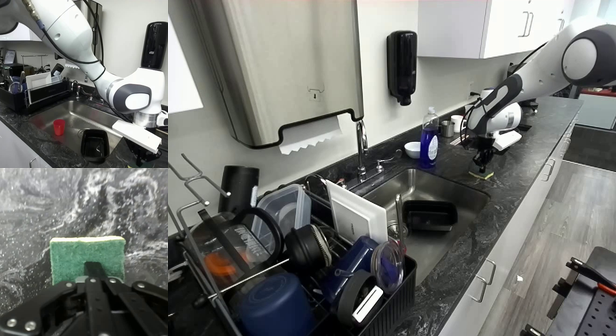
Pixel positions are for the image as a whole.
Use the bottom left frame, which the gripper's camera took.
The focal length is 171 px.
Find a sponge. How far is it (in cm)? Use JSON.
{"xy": [68, 259], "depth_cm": 16.6}
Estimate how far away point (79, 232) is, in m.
0.17
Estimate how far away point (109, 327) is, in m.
0.07
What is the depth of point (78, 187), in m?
0.16
